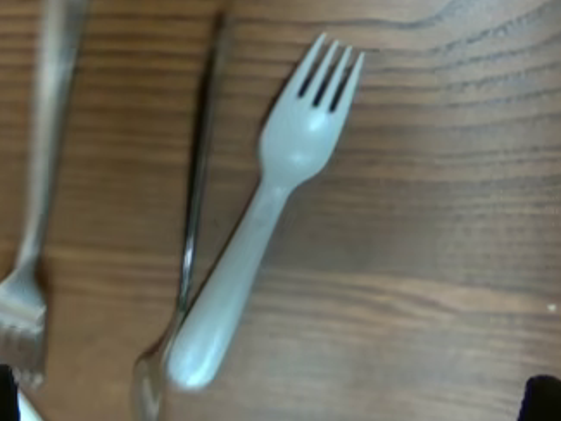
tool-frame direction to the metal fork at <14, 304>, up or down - down
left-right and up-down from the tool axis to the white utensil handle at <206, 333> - left 27 millimeters / down 87 millimeters
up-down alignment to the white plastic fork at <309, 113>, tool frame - up 9 millimeters
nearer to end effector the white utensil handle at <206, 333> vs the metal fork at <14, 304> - the white utensil handle
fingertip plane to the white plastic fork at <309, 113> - 124 millimeters
